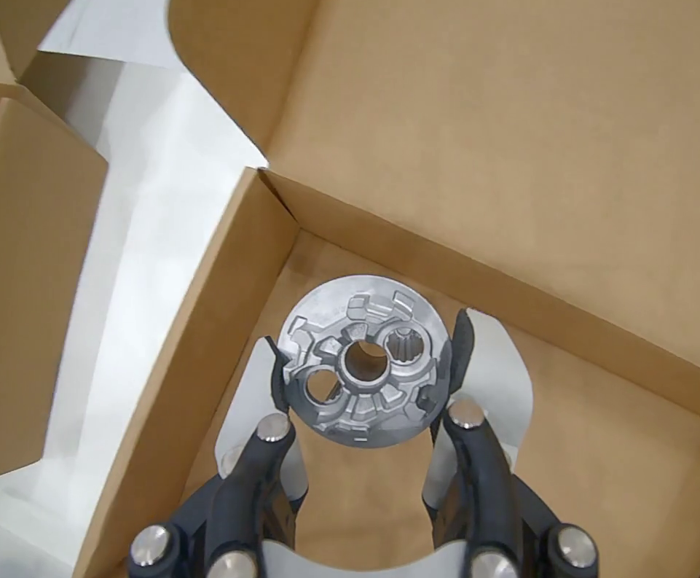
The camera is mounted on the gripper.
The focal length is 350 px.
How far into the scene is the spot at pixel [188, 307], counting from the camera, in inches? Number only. 5.9
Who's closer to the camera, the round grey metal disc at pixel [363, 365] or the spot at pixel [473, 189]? round grey metal disc at pixel [363, 365]
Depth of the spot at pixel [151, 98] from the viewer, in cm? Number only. 24.8
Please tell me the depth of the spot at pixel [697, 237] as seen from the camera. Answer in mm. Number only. 115
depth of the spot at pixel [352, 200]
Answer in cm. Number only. 14.3
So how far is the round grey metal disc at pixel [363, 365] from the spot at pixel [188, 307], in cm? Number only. 8.2
